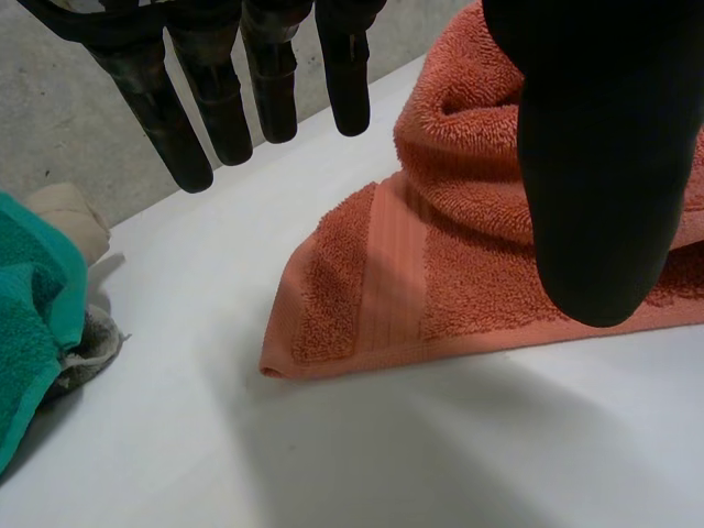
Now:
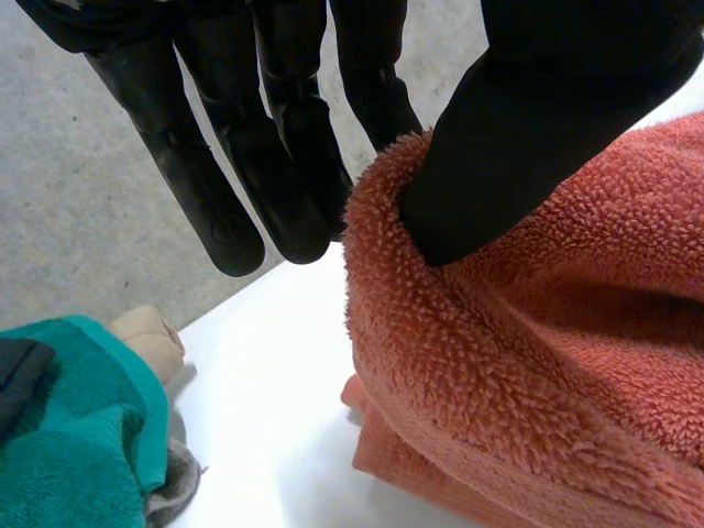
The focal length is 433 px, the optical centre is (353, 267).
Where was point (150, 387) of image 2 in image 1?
[68, 258]
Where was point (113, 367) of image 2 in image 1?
[26, 237]
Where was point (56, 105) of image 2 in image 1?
out of view
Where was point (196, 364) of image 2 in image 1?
[125, 254]
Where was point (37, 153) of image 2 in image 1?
out of view
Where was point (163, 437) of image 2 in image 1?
[80, 300]
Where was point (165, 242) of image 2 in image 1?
[92, 130]
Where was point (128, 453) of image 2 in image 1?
[41, 312]
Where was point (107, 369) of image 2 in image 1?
[18, 238]
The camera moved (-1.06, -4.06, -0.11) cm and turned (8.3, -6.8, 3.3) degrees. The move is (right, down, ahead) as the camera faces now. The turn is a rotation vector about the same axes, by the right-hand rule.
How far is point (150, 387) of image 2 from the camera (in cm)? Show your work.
Match in image 1: (68, 258)
Lens distortion: small
Corrected for the turn = (68, 258) rotated by (-8.3, 6.8, -3.3) degrees = (136, 334)
Parallax in y = 334 - 387 = -53 px
Pixels from centre = 334 - 267 = 67 px
Depth = (focal length · move down - pixels from centre · move ahead) / parallax = (433 · (-4.06) - 67 · (-0.11)) / (-53) = (-1757.98 - (-7.37)) / (-53) = -1750.61 / (-53) = 33.0 cm
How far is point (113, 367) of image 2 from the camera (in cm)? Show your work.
Match in image 1: (26, 237)
Lens distortion: small
Corrected for the turn = (26, 237) rotated by (-8.3, 6.8, -3.3) degrees = (100, 316)
Parallax in y = 316 - 367 = -51 px
Pixels from centre = 316 - 267 = 49 px
Depth = (focal length · move down - pixels from centre · move ahead) / parallax = (433 · (-4.06) - 49 · (-0.11)) / (-51) = (-1757.98 - (-5.39)) / (-51) = -1752.59 / (-51) = 34.4 cm
